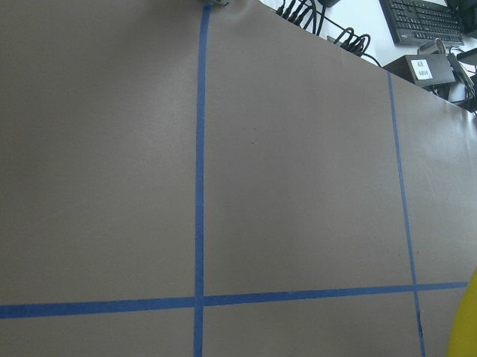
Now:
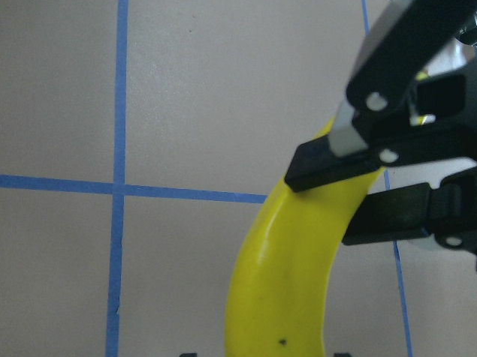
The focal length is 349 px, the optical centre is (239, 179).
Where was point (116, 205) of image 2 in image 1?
[197, 316]
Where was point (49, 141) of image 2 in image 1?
[146, 264]
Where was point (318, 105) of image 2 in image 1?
[355, 196]
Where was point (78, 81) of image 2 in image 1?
[168, 205]
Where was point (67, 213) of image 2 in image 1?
[161, 329]
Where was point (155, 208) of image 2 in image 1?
[227, 314]
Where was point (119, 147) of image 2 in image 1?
[199, 262]
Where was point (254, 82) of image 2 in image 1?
[303, 183]
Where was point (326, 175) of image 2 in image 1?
out of view
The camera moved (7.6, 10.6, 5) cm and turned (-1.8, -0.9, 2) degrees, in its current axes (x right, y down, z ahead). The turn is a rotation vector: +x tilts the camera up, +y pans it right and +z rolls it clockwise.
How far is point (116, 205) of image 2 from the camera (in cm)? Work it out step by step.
In image 1: (197, 316)
Lens distortion: small
Without the rotation = (197, 316) rotated by (1.8, 0.9, -2) degrees = (208, 305)
Shift in y = 305 − 205 = 100 px
Pixels from centre = 305 − 179 = 126 px
Depth = (focal length × move down − pixels from centre × move ahead) ÷ shift = (349 × 10.6 − 126 × 5) ÷ 100 = (3699.4 − 630) ÷ 100 = 3069.4 ÷ 100 = 30.7 cm
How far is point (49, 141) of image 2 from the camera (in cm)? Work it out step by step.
In image 1: (146, 264)
Lens distortion: small
Without the rotation = (146, 264) rotated by (1.8, 0.9, -2) degrees = (155, 255)
Shift in y = 255 − 141 = 114 px
Pixels from centre = 255 − 179 = 76 px
Depth = (focal length × move down − pixels from centre × move ahead) ÷ shift = (349 × 10.6 − 76 × 5) ÷ 114 = (3699.4 − 380) ÷ 114 = 3319.4 ÷ 114 = 29.1 cm
